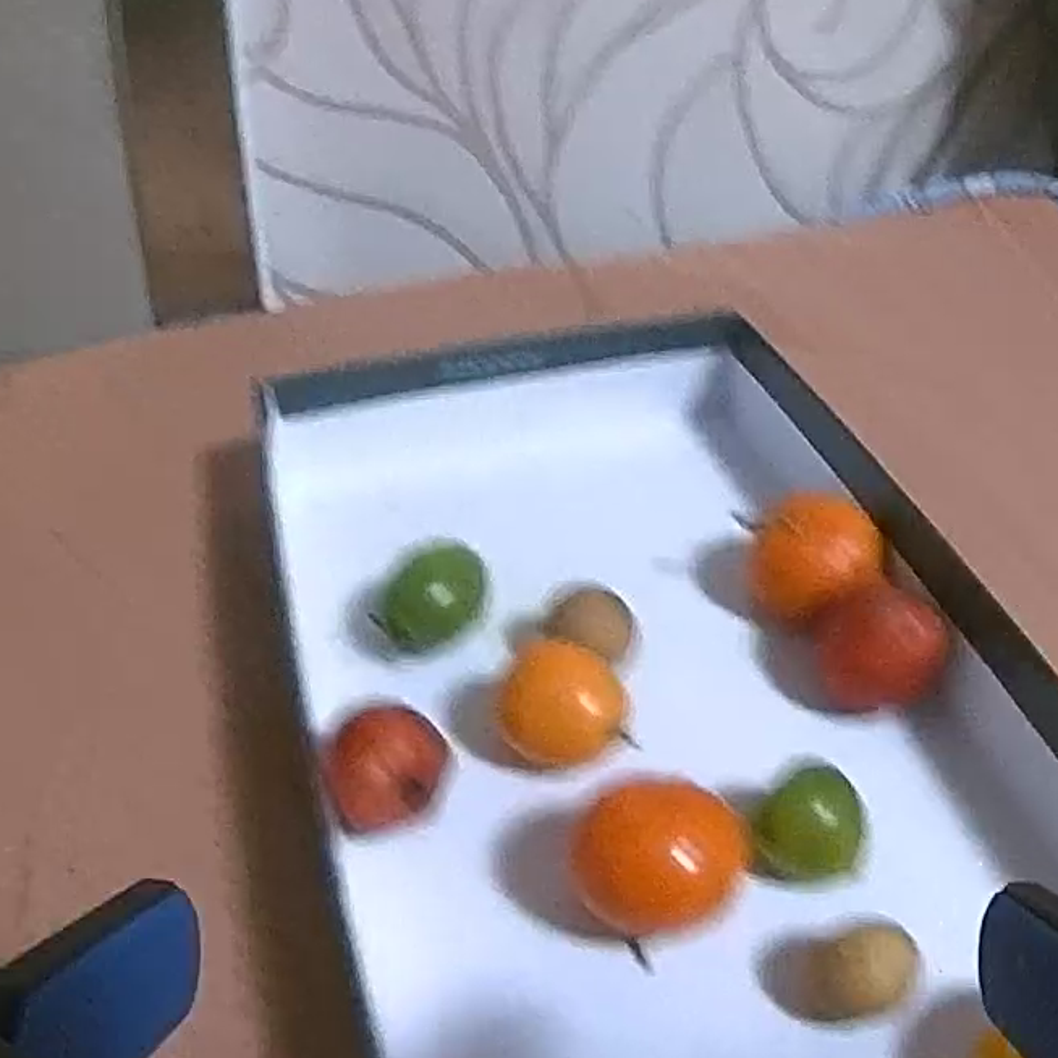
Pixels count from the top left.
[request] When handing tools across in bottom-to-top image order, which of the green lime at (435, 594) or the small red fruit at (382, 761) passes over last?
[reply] The green lime
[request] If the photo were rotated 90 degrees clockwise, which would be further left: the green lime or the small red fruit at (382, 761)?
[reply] The small red fruit
